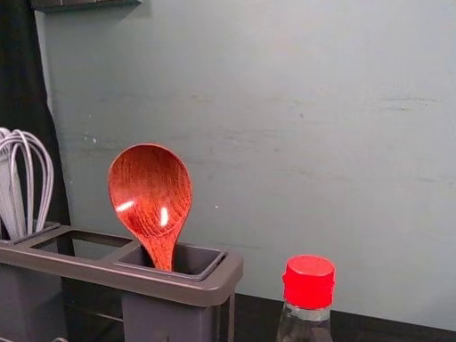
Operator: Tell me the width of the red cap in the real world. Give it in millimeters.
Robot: 29
